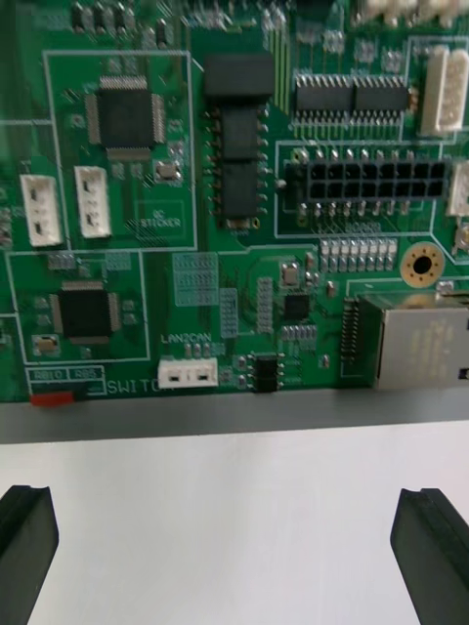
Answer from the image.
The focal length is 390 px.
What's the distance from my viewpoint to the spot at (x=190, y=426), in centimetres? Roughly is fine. Looks like 9 centimetres.
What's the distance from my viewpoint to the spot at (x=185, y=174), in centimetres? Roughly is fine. Looks like 7 centimetres.
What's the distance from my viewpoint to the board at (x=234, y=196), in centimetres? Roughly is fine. Looks like 7 centimetres.
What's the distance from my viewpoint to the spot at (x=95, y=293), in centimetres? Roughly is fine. Looks like 8 centimetres.
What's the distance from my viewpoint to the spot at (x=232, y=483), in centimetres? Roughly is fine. Looks like 23 centimetres.
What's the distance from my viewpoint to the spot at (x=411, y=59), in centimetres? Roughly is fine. Looks like 7 centimetres.
